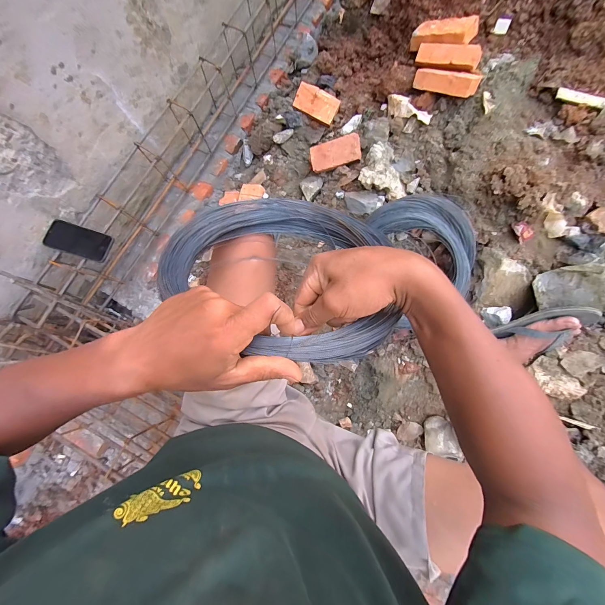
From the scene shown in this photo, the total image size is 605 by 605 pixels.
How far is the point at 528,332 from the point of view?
65.0 centimetres

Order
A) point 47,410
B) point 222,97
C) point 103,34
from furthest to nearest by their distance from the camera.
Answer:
1. point 222,97
2. point 103,34
3. point 47,410

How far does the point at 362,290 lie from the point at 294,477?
0.264m

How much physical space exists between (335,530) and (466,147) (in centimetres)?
86.5

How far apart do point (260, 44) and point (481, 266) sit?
44.34 inches

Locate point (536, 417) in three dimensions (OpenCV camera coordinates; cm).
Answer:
(18.3, 9.0, 22.1)

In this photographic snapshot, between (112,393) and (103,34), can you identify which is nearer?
(112,393)

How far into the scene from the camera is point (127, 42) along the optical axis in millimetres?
697

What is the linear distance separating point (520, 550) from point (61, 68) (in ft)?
3.392

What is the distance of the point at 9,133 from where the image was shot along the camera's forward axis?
22.73 inches

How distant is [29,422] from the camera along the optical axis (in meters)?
0.234

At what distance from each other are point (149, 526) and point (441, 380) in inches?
10.61

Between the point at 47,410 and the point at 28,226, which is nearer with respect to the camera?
the point at 47,410

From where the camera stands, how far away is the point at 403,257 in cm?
24.3

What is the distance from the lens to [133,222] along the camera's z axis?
0.943 meters

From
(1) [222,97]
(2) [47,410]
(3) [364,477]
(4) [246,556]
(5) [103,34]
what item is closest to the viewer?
(4) [246,556]

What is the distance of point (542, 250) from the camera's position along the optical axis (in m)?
0.703

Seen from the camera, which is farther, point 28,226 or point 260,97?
point 260,97

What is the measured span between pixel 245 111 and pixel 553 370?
123.6cm

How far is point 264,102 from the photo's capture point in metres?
1.049

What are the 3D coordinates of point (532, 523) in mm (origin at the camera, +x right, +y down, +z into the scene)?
(183, 176, 224)

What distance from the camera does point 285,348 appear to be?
0.814ft

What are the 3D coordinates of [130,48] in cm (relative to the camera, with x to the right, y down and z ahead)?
(-43.1, -63.9, 70.8)
